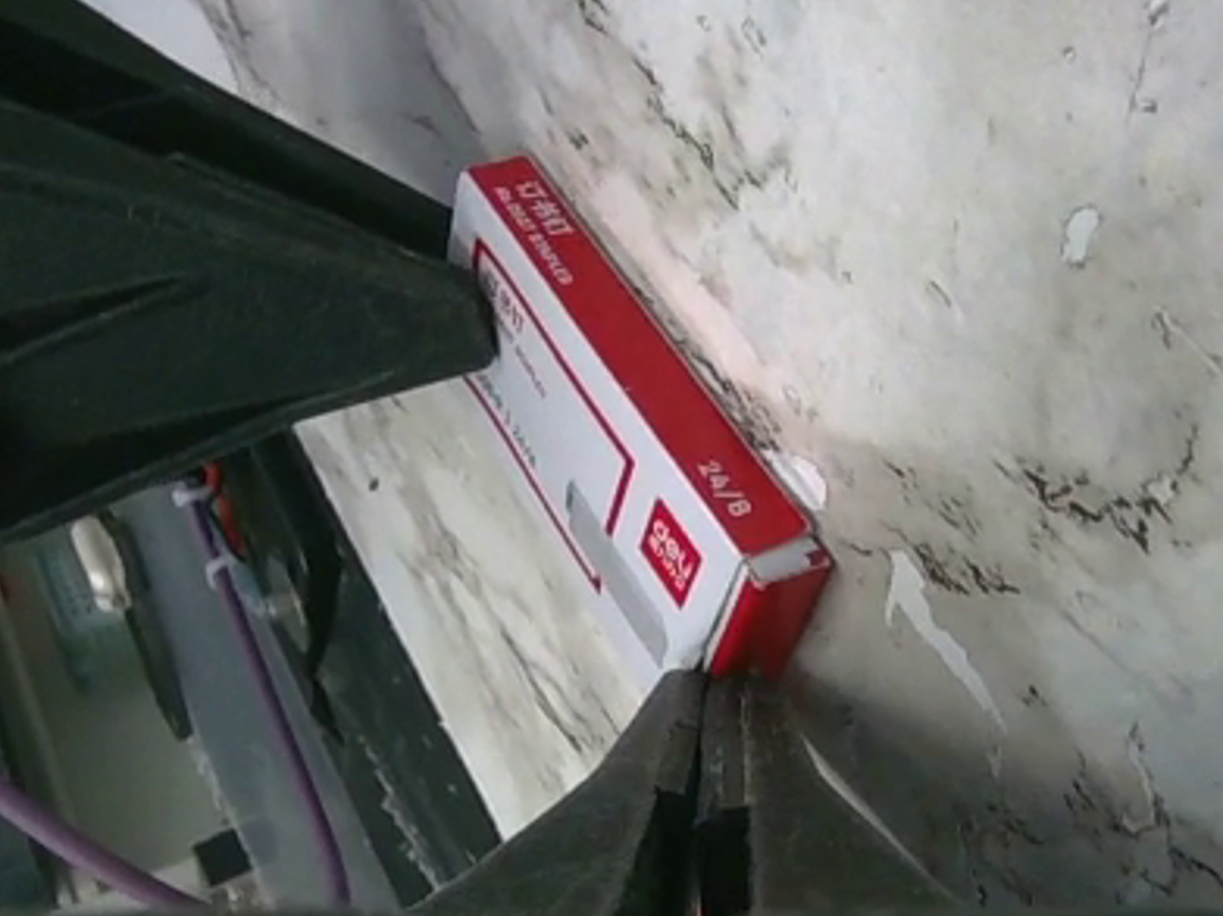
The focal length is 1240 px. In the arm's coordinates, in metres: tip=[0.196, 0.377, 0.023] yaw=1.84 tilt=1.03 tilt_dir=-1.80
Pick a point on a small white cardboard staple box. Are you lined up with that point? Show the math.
Small white cardboard staple box: at (705, 564)
Spot straight below the gripper: (764, 668)
Error right in the image ≈ 0.003 m
Error up in the image ≈ 0.019 m
Image right, in the arm's axes = (cos(yaw), sin(yaw)) = (cos(1.84), sin(1.84)) = (-0.266, 0.964)
Image up, in the arm's axes = (-sin(yaw), cos(yaw)) = (-0.964, -0.266)
Move = error right × image right + error up × image up = 0.003 × (-0.266, 0.964) + 0.019 × (-0.964, -0.266) = (-0.019, -0.002) m
Goal = tip + move = (0.196, 0.377) + (-0.019, -0.002) = (0.177, 0.375) m
Distance to move = √((-0.019)² + (-0.002)²) = 0.019 m
Lined up (within 0.02 m)? 0.019 < 0.02, so yes
